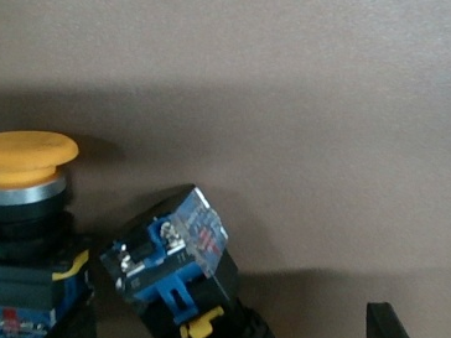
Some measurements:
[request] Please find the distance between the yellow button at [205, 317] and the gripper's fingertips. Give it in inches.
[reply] 0.7 in.
